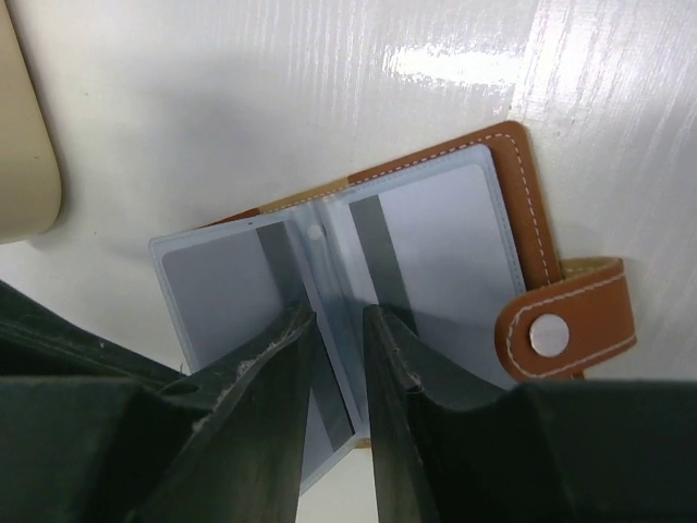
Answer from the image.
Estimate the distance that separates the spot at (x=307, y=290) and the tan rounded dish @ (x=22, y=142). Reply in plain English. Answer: Straight-line distance, the spot at (x=307, y=290) to the tan rounded dish @ (x=22, y=142): 7.9 in.
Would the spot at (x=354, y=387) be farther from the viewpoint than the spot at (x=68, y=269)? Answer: no
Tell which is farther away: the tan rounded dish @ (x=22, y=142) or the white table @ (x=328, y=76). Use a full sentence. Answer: Seen from the camera, of the tan rounded dish @ (x=22, y=142) and the white table @ (x=328, y=76) the further one is the tan rounded dish.
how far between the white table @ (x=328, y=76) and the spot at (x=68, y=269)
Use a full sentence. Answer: The distance of the white table @ (x=328, y=76) from the spot at (x=68, y=269) is about 9.2 in.
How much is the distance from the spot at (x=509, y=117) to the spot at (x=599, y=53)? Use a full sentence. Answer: The direct distance between the spot at (x=509, y=117) and the spot at (x=599, y=53) works out to 1.0 in.
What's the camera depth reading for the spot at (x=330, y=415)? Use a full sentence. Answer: From where the picture was taken, the spot at (x=330, y=415) is about 6.1 in away.
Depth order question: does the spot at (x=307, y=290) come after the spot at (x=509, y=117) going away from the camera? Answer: yes
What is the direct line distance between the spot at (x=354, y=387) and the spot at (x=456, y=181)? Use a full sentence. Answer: A straight line from the spot at (x=354, y=387) to the spot at (x=456, y=181) would be 3.3 in long.
